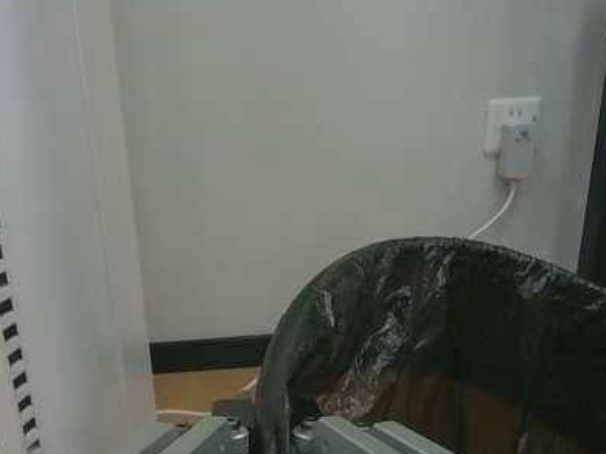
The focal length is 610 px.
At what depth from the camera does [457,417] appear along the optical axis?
0.307 m

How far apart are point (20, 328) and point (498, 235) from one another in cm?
87.3

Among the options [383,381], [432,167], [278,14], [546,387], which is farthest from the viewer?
[432,167]

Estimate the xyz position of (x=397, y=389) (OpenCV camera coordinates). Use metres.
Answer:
(0.044, 0.077, 0.289)

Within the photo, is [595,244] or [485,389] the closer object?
[485,389]

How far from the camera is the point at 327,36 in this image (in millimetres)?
915

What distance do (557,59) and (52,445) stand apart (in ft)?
3.006

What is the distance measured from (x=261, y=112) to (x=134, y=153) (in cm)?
20.2

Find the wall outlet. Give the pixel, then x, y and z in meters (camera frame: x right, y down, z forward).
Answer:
[513, 109], at (0.316, -0.177, 0.983)

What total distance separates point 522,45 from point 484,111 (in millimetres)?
105

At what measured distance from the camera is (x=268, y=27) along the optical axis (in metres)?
0.898

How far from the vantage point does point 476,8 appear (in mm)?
938

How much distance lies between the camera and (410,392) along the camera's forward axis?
29.4cm

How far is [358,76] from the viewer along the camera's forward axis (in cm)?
94.0

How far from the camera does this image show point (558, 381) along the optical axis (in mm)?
308

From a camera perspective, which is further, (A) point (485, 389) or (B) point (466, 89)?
(B) point (466, 89)

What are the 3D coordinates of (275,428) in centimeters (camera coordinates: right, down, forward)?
(-0.8, 5.9, 17.5)

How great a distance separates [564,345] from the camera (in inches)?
12.10
